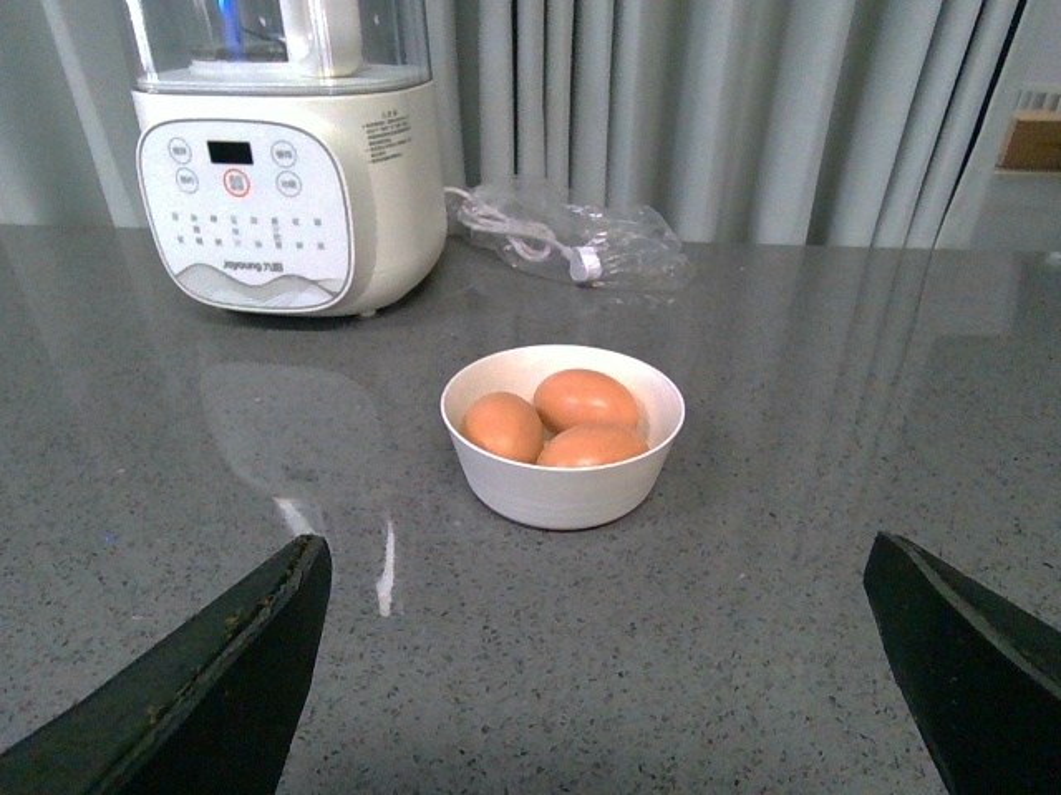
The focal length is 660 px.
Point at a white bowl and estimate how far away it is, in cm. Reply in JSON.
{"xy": [551, 497], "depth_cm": 28.9}
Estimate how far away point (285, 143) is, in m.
0.420
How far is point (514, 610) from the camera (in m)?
0.270
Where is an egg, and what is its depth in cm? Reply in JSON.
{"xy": [594, 443], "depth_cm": 29.7}
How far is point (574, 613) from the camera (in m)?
0.269
